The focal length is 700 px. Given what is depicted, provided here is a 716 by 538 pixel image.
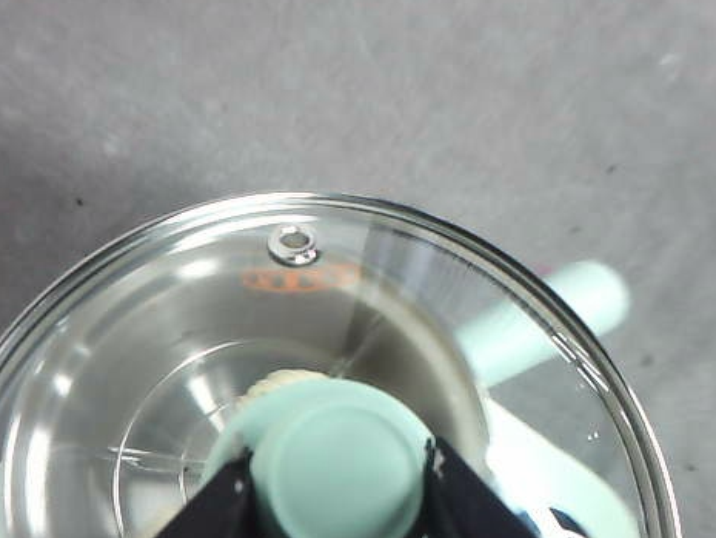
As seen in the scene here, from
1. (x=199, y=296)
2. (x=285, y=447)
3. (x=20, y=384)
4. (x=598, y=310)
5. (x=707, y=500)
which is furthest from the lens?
(x=707, y=500)

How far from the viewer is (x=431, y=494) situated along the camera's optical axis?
107 mm

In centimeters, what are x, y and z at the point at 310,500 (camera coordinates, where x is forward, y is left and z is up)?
(10.5, 0.7, -3.5)

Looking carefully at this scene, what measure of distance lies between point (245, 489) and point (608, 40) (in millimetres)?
469

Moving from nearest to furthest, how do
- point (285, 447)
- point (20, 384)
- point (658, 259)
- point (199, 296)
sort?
point (285, 447) < point (20, 384) < point (199, 296) < point (658, 259)

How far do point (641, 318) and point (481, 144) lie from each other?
0.143 meters

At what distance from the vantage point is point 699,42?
501 mm

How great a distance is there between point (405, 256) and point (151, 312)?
65mm

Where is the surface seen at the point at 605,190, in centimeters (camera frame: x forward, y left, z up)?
(44.5, -15.5, 4.9)

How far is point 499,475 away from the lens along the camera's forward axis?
0.248 m

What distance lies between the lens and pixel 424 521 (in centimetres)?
10.8

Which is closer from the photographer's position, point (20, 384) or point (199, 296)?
point (20, 384)

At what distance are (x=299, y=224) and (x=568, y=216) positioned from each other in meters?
0.298

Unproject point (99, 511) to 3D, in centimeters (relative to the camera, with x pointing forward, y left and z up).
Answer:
(17.4, 6.6, -6.1)

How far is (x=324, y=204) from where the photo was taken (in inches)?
6.86

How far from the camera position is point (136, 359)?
17.6 centimetres

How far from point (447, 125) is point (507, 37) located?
0.084m

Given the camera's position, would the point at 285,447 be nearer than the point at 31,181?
Yes

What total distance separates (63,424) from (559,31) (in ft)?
1.415

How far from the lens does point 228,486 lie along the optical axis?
0.337 feet

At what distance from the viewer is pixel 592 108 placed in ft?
1.534

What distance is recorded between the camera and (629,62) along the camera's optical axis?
486 mm

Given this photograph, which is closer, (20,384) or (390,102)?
(20,384)
